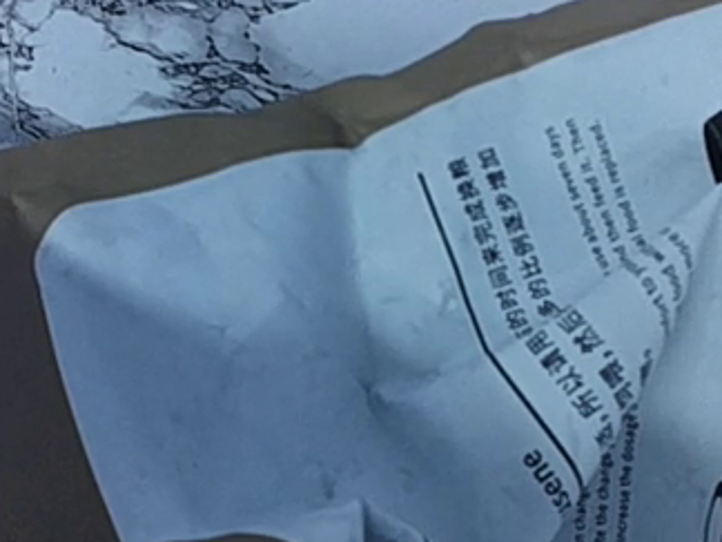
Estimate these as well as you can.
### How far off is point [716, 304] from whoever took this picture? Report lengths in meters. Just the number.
0.162

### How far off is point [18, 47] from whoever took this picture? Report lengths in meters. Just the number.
0.271

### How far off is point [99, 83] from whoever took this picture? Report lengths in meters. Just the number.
0.267

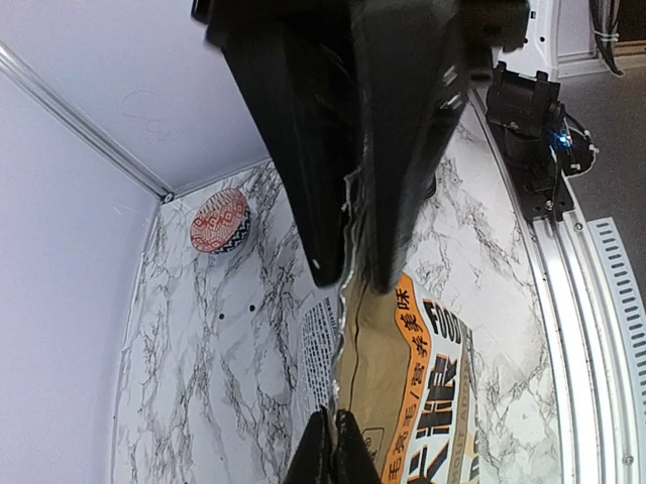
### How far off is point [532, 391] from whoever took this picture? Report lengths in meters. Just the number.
0.289

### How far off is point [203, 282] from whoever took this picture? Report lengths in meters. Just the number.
0.560

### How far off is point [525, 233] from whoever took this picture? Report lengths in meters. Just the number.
0.369

